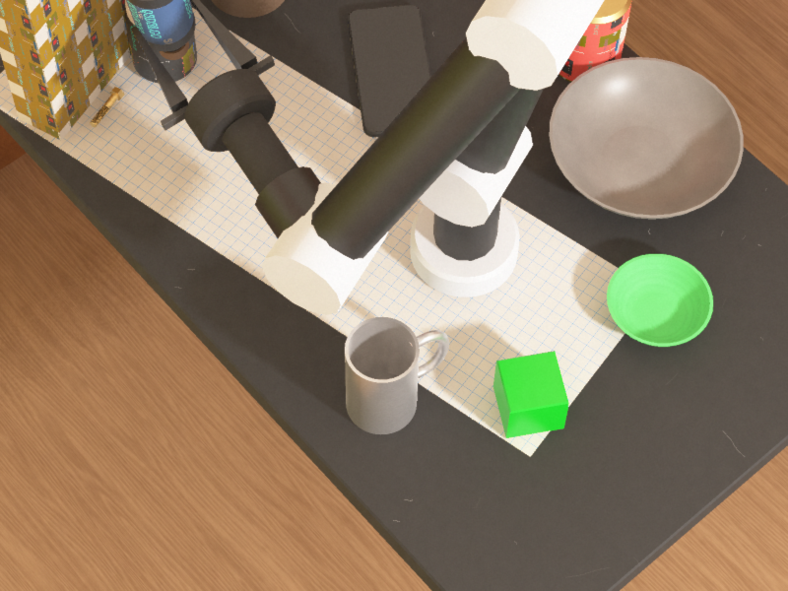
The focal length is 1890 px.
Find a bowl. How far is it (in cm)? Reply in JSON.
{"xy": [646, 138], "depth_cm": 191.0}
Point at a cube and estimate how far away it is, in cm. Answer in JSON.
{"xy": [530, 394], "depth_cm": 170.7}
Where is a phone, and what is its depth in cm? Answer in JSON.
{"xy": [387, 61], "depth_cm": 194.7}
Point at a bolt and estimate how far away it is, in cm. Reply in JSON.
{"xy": [107, 105], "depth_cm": 191.3}
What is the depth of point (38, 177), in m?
2.84
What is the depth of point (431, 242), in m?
1.81
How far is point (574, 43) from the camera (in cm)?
147.2
